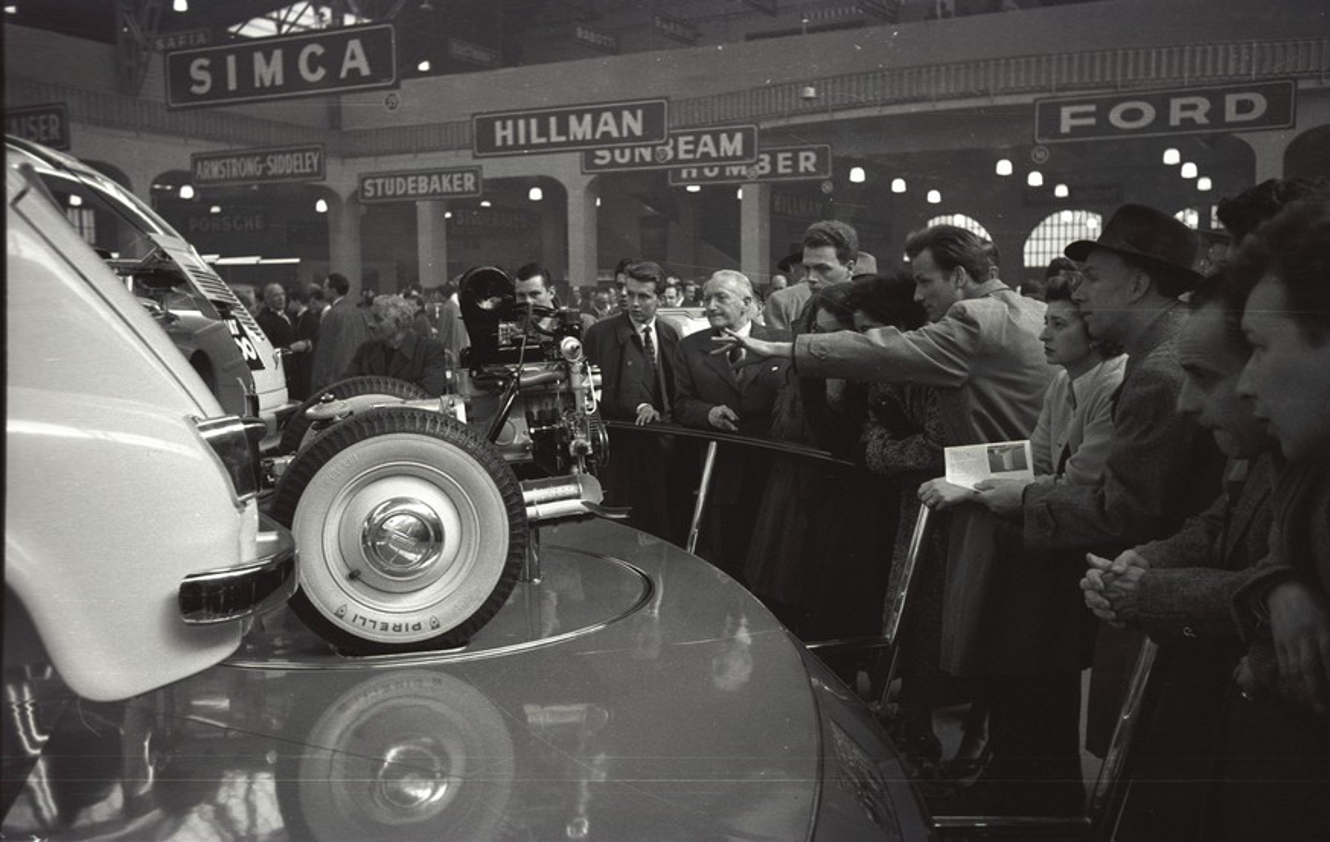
the man wearing fedora hat at (1138, 451) width, estimated (m) = 0.57
